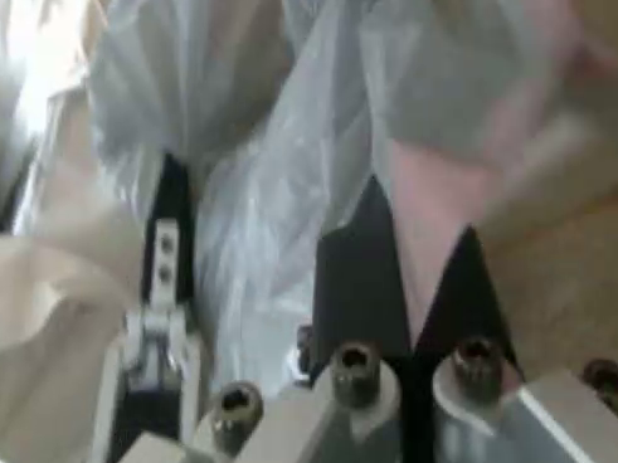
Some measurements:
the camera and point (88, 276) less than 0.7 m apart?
Yes.
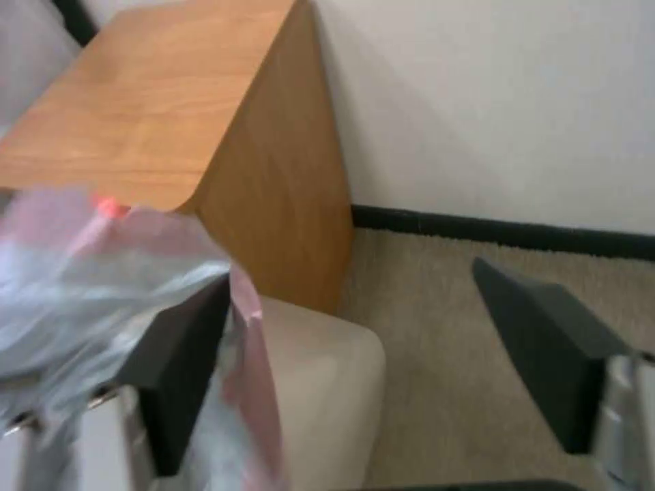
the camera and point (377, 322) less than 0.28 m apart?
No.
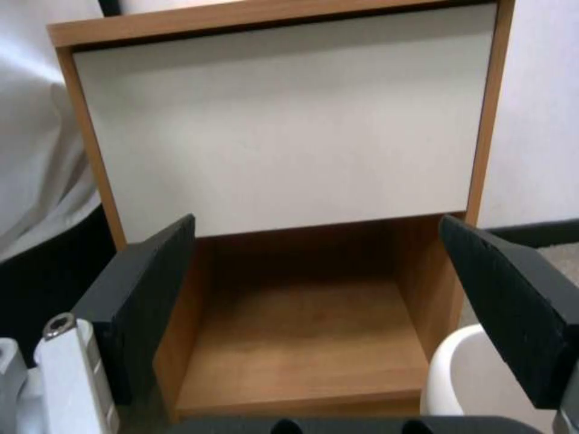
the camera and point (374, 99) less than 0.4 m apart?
Yes.
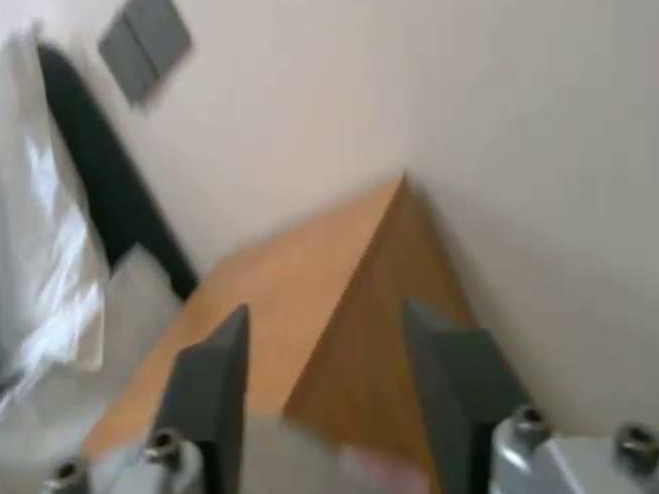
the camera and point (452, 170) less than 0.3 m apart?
No.
